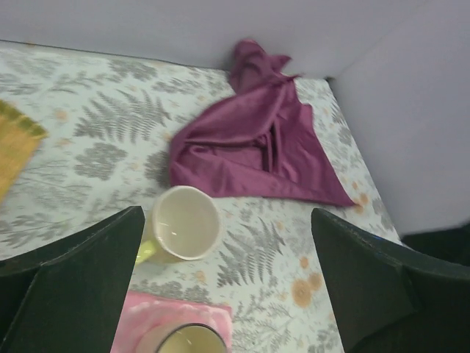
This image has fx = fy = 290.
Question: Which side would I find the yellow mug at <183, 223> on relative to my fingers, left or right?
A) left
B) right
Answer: A

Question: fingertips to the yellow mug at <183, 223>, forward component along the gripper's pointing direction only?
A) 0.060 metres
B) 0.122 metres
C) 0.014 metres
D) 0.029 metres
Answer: B

